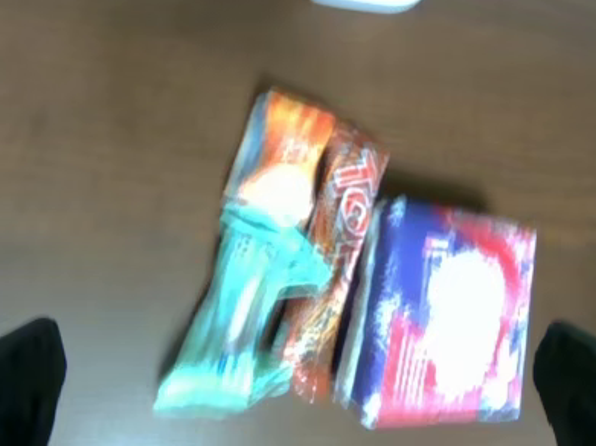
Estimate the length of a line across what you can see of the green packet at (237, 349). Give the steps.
Physical size ≈ 13.0 cm
Opposite edges: (214, 416), (282, 227)
Size in pixels = √((282 − 214)² + (416 − 227)²) = 201 px
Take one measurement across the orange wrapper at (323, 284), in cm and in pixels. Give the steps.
Physical size ≈ 18.8 cm
Opposite edges: (297, 393), (361, 134)
Size in pixels = √((361 − 297)² + (393 − 134)²) = 267 px
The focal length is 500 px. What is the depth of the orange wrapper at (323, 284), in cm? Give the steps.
Distance from the camera = focal length × physical size / size in pixels = 500 × 18.8 / 267 = 35.2 cm
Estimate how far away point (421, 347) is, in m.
0.305
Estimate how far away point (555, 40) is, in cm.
46.1
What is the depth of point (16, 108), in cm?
29.3
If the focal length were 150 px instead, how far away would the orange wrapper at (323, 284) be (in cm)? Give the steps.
Distance from the camera = focal length × physical size / size in pixels = 150 × 18.8 / 267 = 10.6 cm
